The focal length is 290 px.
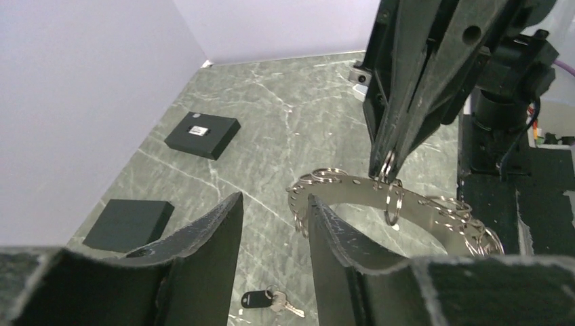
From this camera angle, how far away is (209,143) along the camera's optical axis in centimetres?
61.5

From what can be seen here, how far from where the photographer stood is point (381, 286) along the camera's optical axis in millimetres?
43

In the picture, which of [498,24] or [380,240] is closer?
[498,24]

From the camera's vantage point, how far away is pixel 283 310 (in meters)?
0.386

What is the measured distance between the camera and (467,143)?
1.450ft

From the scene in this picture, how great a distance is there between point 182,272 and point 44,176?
679 millimetres

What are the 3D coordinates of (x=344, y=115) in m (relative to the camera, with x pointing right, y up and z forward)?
(0.111, 0.095, 0.569)

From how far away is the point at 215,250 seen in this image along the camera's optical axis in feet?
0.293

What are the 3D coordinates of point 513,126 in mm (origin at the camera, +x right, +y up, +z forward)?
(320, 54, 409)

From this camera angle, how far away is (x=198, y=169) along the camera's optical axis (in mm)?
614

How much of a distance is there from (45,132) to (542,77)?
31.43 inches

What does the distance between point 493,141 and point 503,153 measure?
0.076ft

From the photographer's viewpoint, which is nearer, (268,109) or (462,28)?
(462,28)

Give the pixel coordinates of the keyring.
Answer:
(352, 187)

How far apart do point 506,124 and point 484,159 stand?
0.058m

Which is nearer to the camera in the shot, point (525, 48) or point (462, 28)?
point (462, 28)

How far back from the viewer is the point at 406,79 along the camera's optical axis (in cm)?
14.7

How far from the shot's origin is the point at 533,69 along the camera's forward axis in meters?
0.332
